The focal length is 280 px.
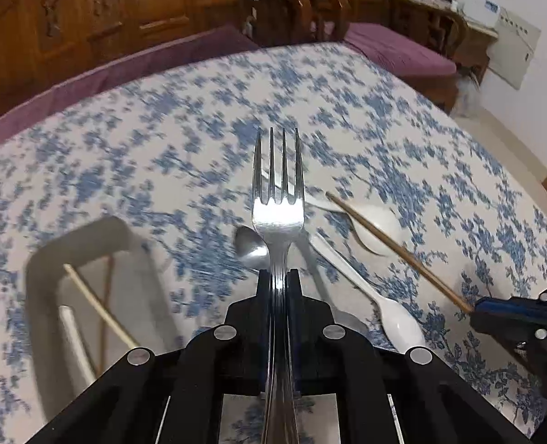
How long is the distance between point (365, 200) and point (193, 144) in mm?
230

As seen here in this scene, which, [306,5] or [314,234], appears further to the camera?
[306,5]

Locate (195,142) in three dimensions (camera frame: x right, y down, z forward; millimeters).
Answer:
(-105, -107, 355)

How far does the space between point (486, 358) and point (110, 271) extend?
38.0cm

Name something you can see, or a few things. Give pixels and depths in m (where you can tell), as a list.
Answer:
- metal fork (278, 212)
- tray (48, 262): 0.206 m
- chopstick (397, 248)

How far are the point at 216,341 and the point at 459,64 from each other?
1573 millimetres

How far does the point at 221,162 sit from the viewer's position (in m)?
0.332

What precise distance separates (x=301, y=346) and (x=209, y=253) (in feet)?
0.642

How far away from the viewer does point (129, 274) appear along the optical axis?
24.1cm

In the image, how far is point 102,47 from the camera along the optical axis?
0.806m

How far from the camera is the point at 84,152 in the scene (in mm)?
350

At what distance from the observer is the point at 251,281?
0.246 metres

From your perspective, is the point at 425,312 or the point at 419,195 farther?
the point at 419,195

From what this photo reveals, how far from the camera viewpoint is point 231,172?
32.3 centimetres

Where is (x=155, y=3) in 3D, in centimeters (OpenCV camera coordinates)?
(-48.2, -86.6, 78.9)

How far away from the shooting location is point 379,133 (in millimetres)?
374

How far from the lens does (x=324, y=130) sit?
0.372m
